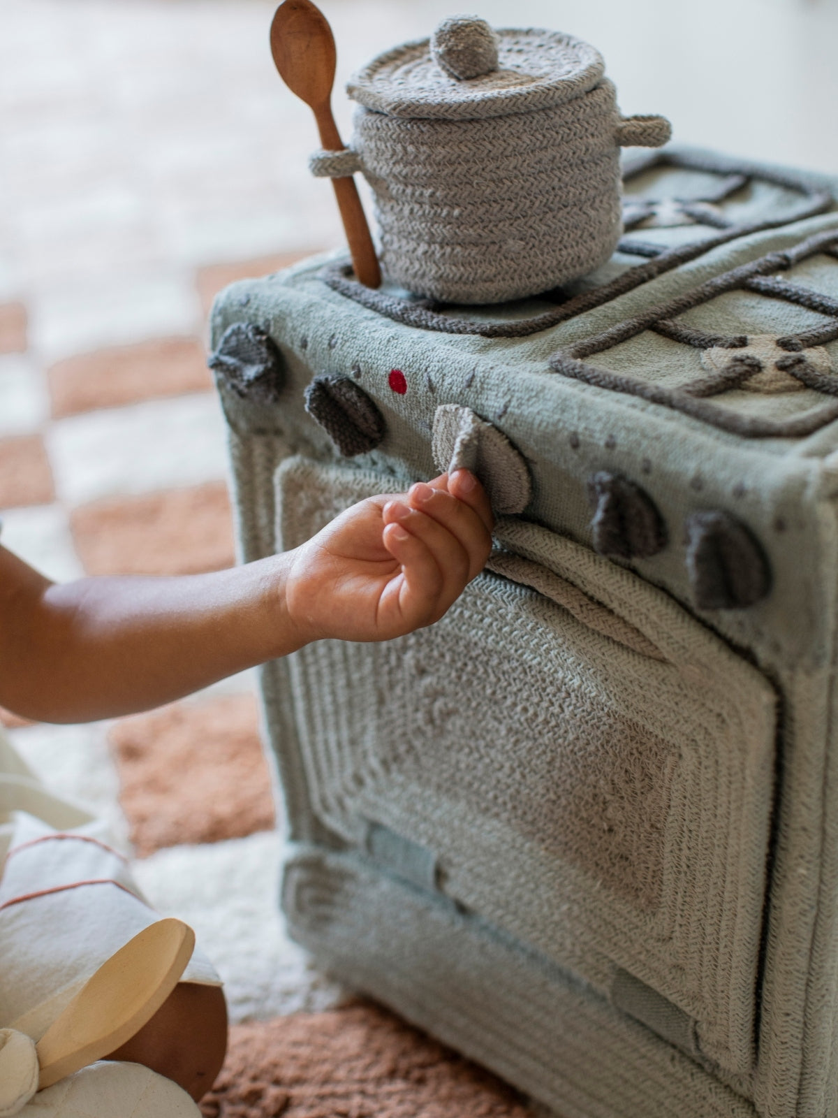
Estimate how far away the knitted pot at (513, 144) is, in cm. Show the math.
Edge pixels: (353, 137), (670, 137)
Actual size ≈ 16.1 cm
Size in pixels = 670 - 353 = 317 px
Focal length ≈ 1090 px
Depth = focal length * actual size / size in pixels = 1090 * 16.1 / 317 = 55.4 cm
